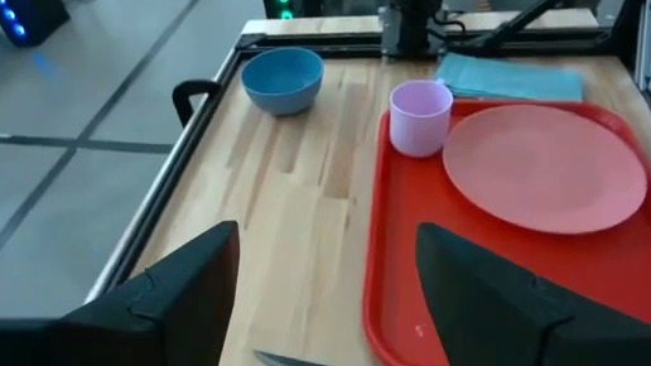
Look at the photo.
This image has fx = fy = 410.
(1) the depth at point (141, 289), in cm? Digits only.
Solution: 6.6
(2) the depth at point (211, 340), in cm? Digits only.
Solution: 8.1
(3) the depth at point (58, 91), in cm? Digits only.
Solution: 242.0
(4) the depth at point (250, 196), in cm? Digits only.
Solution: 62.2
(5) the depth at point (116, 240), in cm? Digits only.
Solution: 164.3
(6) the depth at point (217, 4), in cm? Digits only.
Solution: 301.4
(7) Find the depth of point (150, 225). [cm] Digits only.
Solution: 58.5
